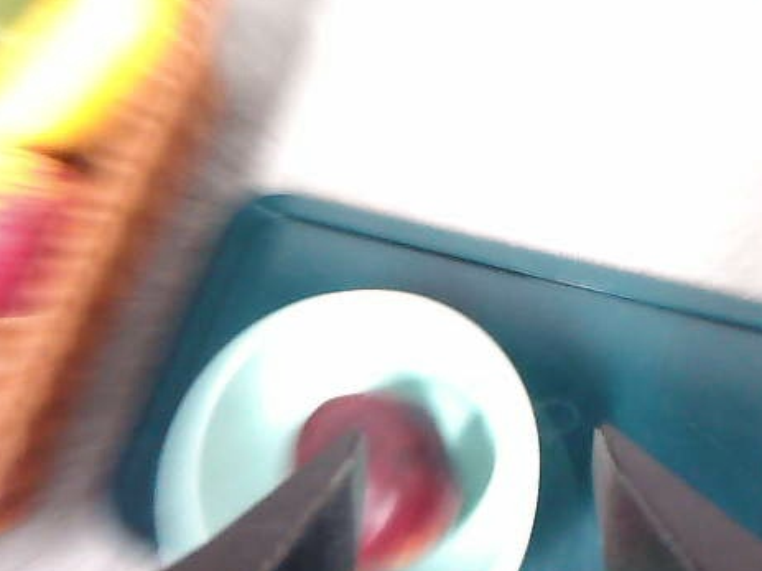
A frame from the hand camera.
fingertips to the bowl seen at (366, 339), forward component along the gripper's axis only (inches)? 5.6 in
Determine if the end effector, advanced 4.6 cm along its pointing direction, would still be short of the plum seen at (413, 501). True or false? true
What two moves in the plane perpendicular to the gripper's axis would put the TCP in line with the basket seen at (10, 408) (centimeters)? left: 16.9 cm and down: 7.1 cm
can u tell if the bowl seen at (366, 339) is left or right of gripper left
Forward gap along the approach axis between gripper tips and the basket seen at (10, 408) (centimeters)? 13.1 cm
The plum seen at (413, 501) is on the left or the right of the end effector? left
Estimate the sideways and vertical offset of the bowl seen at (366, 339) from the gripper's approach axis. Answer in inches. left: 1.6 in and down: 1.9 in
